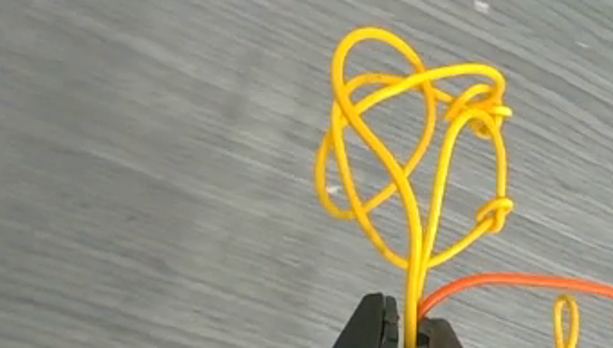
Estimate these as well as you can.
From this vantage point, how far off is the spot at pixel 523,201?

9.4 inches

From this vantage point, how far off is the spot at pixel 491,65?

9.3 inches

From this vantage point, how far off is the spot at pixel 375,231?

8.7 inches

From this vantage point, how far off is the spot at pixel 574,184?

9.5 inches

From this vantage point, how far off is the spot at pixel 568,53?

9.6 inches

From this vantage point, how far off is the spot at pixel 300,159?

8.8 inches

